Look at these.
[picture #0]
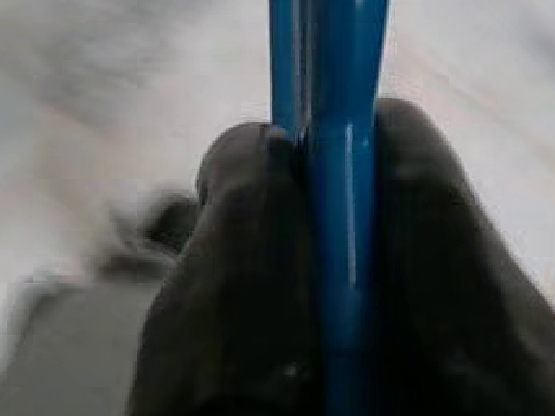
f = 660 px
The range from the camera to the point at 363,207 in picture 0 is 7 centimeters.
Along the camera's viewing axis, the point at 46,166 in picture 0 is 60 centimeters out.
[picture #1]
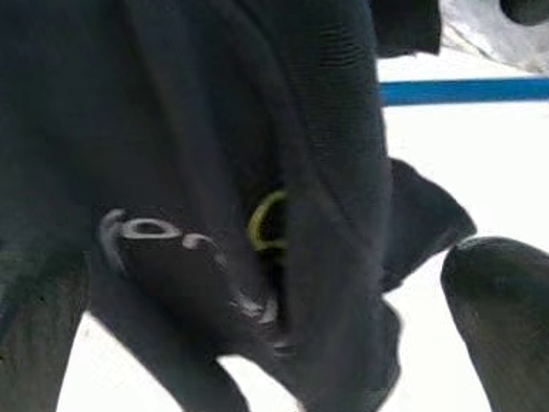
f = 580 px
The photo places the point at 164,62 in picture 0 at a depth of 59 centimeters.
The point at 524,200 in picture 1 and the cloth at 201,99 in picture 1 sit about 100 centimeters from each other.
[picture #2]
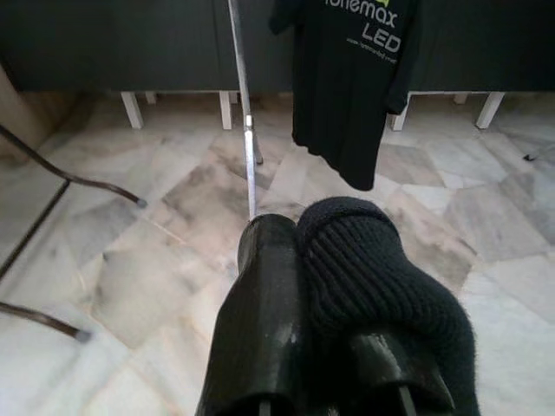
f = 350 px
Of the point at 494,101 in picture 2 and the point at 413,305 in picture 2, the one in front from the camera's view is the point at 413,305 in picture 2.
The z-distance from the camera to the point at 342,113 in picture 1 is 12 centimeters.
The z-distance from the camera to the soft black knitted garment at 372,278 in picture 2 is 6 centimeters.
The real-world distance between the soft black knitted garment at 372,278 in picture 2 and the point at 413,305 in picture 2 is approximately 1 centimeter.
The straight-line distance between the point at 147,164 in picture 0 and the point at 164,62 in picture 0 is 10 centimeters.
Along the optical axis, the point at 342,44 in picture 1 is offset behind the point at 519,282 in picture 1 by 3 centimeters.
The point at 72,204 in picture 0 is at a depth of 60 centimeters.
